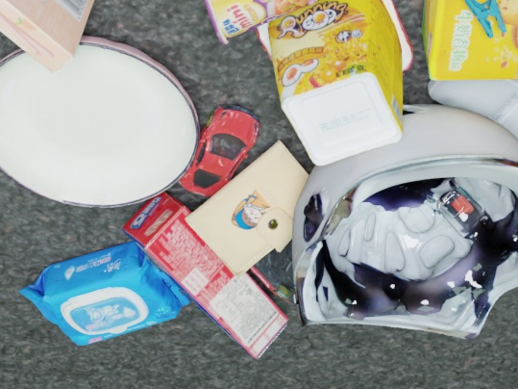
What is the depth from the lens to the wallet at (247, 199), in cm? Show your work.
Opposite edges: (212, 250), (307, 172)
Physical size across the view ≈ 11.6 cm
Apparent size = √((307 - 212)² + (250 - 172)²) = 123 px
Focal length ≈ 880 px
Depth = focal length · physical size / apparent size = 880 · 11.6 / 123 = 83.0 cm
